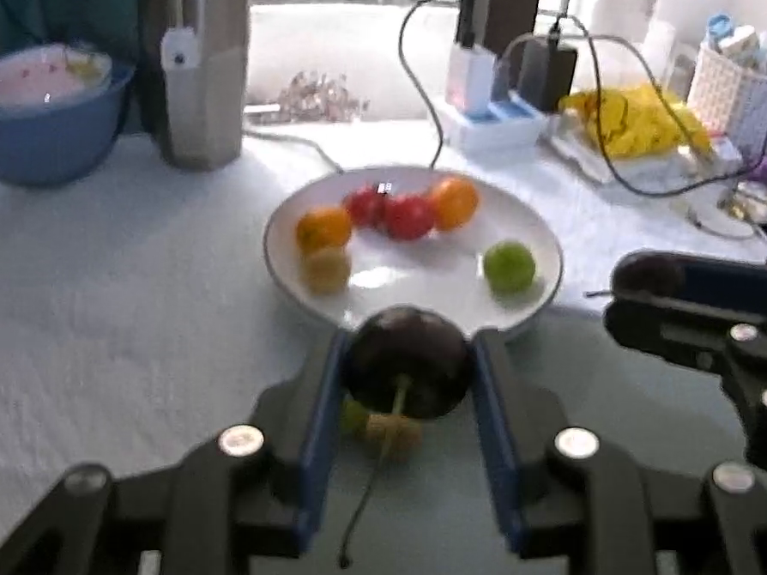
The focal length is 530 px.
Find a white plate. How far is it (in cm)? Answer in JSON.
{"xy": [434, 273], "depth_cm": 32.5}
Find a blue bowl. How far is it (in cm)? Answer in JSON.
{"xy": [57, 145], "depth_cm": 32.7}
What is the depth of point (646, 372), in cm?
27.2
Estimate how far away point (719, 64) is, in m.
0.474
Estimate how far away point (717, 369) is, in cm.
11.9
